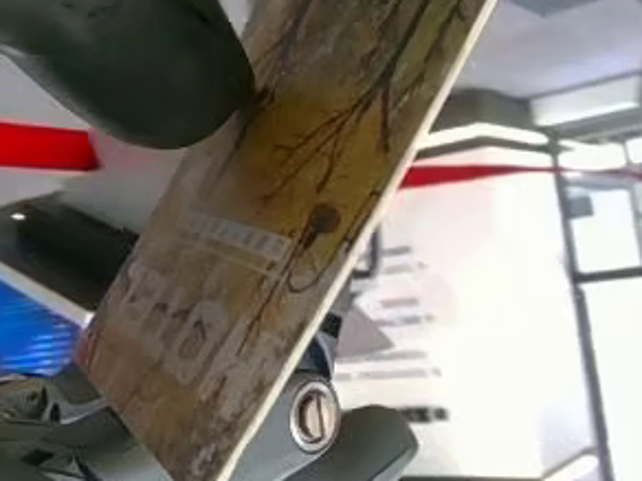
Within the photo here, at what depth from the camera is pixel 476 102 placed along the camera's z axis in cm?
515.5

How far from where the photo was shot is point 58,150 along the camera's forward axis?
106.9 centimetres

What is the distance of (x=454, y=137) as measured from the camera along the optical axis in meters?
5.056

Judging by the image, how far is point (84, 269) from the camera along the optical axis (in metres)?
0.980
